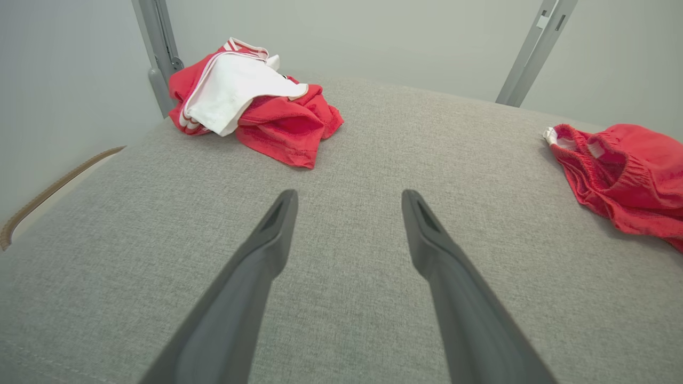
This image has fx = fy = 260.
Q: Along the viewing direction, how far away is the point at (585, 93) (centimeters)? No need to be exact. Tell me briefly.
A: About 68 cm.
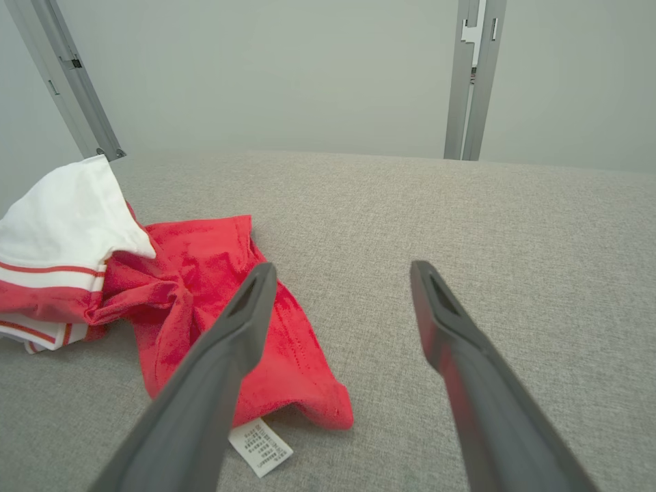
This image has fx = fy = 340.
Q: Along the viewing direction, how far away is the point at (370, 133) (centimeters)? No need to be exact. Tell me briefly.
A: About 77 cm.
